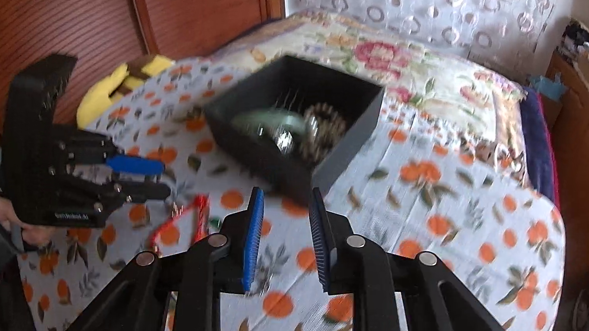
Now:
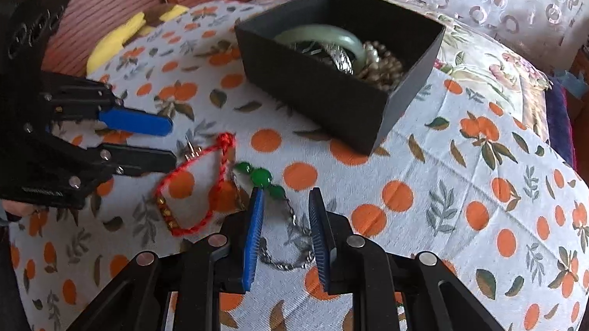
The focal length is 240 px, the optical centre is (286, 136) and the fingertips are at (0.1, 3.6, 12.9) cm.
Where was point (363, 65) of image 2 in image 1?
[304, 138]
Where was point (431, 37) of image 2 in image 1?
[370, 98]
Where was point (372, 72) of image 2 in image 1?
[309, 145]
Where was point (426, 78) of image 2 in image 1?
[370, 132]
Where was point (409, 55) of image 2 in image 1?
[354, 113]
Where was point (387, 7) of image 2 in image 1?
[334, 75]
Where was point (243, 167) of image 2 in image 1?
[215, 221]
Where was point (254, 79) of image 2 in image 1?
[222, 146]
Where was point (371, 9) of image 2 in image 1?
[320, 78]
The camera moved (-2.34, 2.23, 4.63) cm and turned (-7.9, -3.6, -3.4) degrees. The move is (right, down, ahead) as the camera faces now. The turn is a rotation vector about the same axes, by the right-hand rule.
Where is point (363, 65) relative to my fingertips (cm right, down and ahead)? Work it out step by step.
Same point in image 1: (304, 138)
Lens distortion: too large to triangulate
Depth by eye ≈ 14.6 cm
Right of the camera ≈ 5.1 cm
Down from the camera ≈ -4.7 cm
From the fingertips = (right, down, depth) - fingertips = (5.1, -4.7, 14.6) - (0.1, 3.6, 12.9) = (5.0, -8.3, 1.7) cm
Between the fingers? no
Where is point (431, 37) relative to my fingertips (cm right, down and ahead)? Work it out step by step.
Same point in image 1: (370, 98)
Lens distortion: too large to triangulate
Depth by eye ≈ 16.3 cm
Right of the camera ≈ 12.4 cm
Down from the camera ≈ -8.5 cm
From the fingertips = (right, down, depth) - fingertips = (12.4, -8.5, 16.3) - (0.1, 3.6, 12.9) = (12.3, -12.1, 3.4) cm
Between the fingers? no
